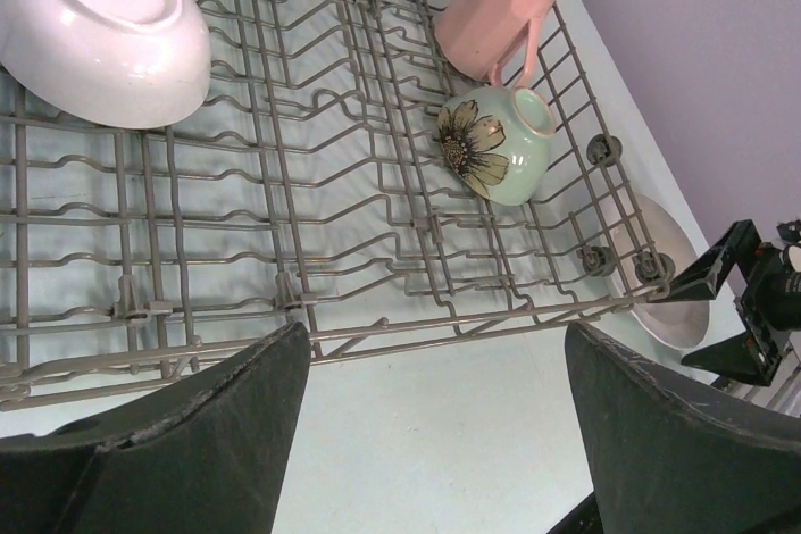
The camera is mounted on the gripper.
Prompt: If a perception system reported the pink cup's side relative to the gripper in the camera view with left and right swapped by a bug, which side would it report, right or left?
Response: Left.

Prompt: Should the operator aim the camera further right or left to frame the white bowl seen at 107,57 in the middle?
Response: Left.

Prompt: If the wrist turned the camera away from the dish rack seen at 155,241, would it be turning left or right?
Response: Right.

